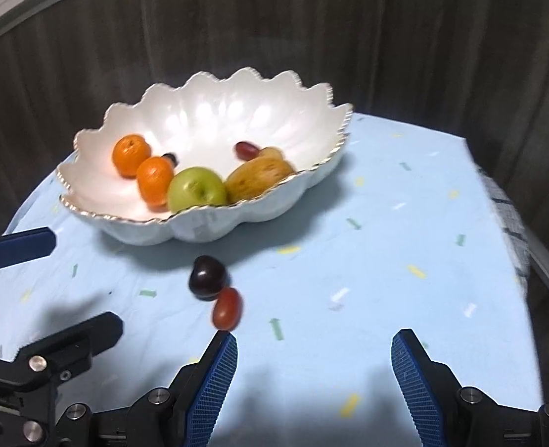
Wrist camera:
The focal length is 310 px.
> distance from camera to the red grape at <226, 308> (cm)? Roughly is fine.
Close to 18 centimetres.
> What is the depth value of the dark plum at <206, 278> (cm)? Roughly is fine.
The camera is 19 centimetres from the dark plum at <206, 278>.
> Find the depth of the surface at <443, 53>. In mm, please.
The surface at <443, 53> sits about 359 millimetres away.
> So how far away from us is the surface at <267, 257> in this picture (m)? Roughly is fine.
0.23 metres, roughly.
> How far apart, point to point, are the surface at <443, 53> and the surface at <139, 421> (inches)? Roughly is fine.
Around 20 inches.
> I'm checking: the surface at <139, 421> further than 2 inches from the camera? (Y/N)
Y
